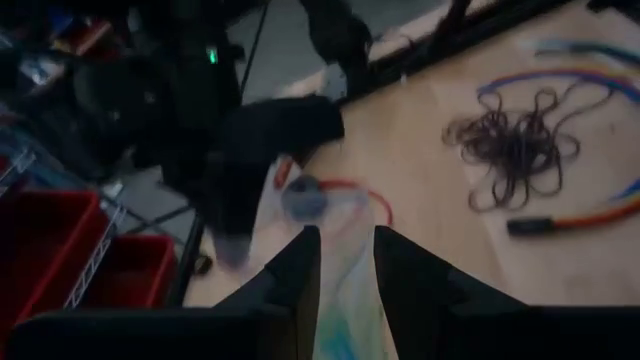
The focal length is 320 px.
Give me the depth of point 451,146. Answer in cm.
43.9
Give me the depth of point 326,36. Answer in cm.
51.7
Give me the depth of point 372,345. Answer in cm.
33.6
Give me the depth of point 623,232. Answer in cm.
28.3
